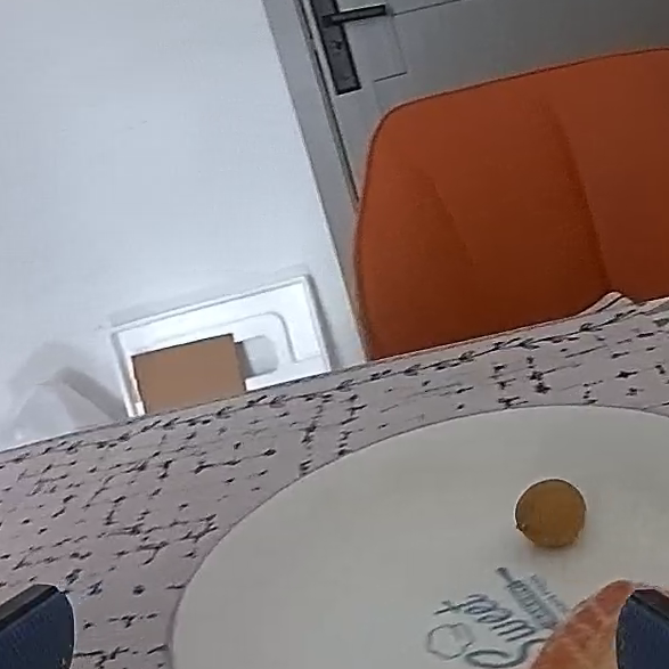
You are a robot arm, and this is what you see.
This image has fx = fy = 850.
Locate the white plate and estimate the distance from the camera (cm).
(317, 619), 30.5 centimetres
